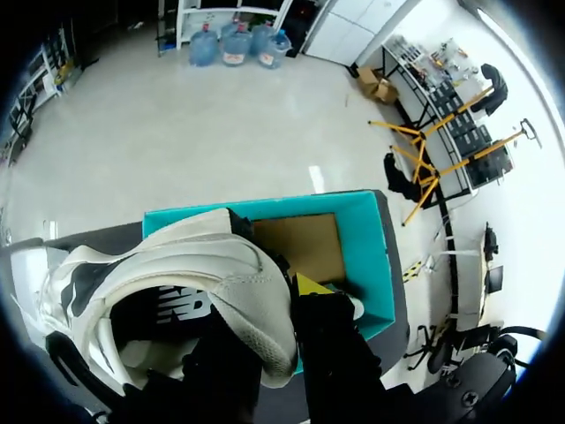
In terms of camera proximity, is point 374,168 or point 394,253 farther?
point 374,168

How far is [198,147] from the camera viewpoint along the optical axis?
1.22 metres

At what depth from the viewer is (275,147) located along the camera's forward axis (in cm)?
142.5

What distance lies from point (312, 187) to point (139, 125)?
1.54 m

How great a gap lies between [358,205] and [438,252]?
248.1 centimetres

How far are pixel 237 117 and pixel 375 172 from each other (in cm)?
141.0

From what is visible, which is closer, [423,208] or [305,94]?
[305,94]

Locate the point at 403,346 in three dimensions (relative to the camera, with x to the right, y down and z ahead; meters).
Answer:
(0.456, 0.531, 0.457)

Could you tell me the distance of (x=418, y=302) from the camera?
1.52m

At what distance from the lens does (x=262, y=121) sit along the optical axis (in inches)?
57.14

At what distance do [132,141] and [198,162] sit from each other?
644 mm

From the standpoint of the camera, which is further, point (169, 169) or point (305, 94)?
point (305, 94)

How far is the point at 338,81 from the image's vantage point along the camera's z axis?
6.567 ft

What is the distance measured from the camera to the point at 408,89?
1.98m

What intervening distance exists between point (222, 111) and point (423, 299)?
288.3 cm

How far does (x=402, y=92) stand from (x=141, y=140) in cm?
341.6

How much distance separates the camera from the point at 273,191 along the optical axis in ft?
4.34

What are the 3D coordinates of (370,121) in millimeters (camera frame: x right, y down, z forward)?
(1036, -1045, 1908)

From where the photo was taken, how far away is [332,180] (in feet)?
4.96

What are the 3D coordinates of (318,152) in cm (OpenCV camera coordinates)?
(29.3, -48.1, 154.3)

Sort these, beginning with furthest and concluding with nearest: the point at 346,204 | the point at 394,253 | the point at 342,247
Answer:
the point at 394,253, the point at 342,247, the point at 346,204

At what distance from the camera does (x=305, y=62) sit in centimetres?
193.3

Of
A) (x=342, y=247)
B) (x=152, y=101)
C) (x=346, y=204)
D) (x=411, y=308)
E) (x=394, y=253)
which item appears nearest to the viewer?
(x=346, y=204)
